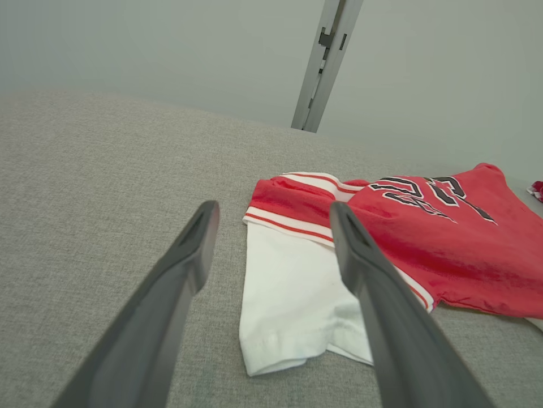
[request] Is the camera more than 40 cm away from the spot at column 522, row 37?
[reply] Yes
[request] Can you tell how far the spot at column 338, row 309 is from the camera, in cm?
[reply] 18.4 cm
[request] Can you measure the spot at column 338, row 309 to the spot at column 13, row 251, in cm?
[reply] 22.2 cm
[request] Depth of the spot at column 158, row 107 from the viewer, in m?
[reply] 0.402 m
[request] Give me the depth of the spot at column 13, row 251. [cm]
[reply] 17.7 cm
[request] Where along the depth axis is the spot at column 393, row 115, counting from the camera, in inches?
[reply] 30.0 in
